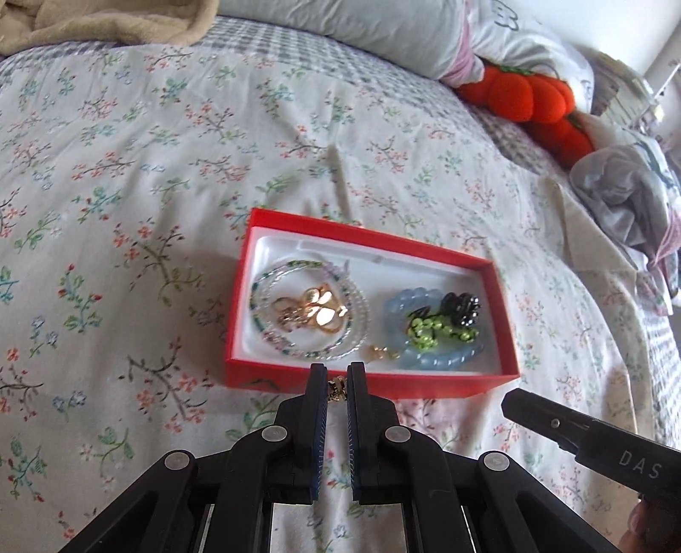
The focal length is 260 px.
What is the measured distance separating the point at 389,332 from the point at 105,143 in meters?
0.321

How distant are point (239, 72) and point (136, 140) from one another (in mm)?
154

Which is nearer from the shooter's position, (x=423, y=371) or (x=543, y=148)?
(x=423, y=371)

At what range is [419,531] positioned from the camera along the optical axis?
0.045m

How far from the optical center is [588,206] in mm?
513

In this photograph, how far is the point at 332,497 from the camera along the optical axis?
158 millimetres

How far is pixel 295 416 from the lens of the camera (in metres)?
0.088

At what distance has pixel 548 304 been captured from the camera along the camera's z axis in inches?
12.91

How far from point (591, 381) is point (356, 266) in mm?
347

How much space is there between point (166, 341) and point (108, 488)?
0.328ft

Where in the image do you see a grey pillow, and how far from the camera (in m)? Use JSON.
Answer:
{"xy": [361, 29], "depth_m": 0.474}

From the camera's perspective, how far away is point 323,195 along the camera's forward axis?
27.8 cm

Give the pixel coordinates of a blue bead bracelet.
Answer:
(430, 361)

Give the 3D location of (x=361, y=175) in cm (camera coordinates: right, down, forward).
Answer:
(2.2, -12.1, 32.6)

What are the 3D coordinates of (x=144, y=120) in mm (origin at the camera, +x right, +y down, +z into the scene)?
(-227, -191, 269)

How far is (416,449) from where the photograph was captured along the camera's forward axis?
0.070 m

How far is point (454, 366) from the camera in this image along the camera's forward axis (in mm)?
181

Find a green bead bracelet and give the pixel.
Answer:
(426, 329)

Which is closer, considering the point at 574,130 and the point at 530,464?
the point at 530,464

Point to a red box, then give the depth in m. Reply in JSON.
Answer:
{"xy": [426, 384], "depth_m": 0.166}
